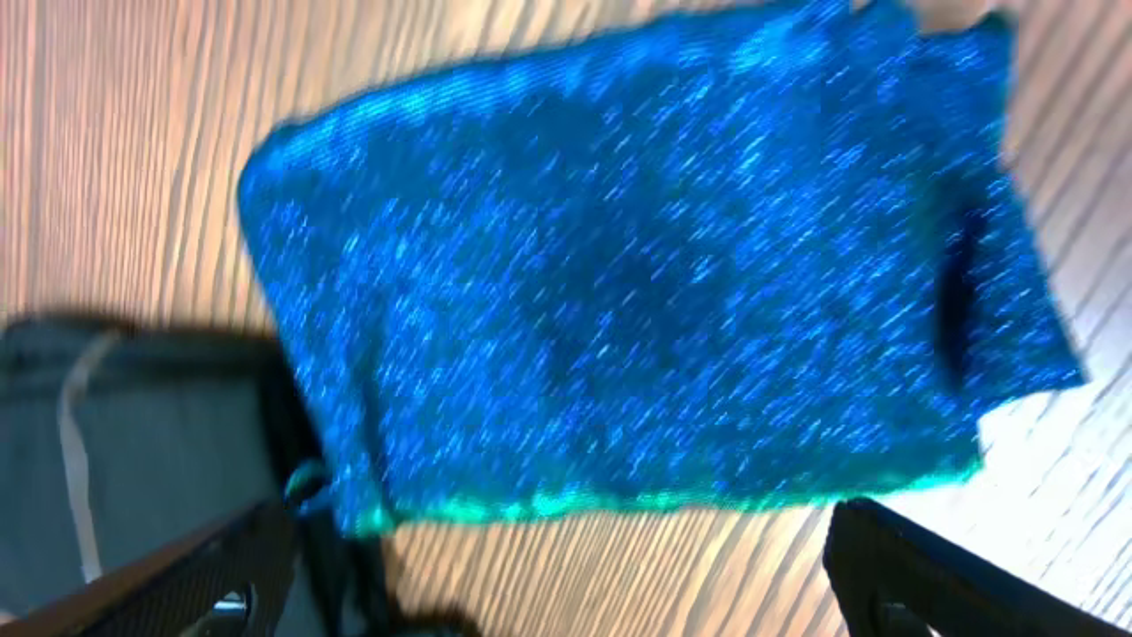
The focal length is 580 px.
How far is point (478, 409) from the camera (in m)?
0.217
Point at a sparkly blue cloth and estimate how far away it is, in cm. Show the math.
Pixel: (655, 282)
Edge pixels: (291, 357), (1021, 203)
Span in pixels = sqrt((1021 - 291)^2 + (357 - 203)^2) = 746 px
Physical span: about 25.6 cm
Distance = focal length * physical span / span in pixels = 580 * 25.6 / 746 = 19.9 cm
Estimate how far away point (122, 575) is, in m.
0.064
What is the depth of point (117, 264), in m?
0.284
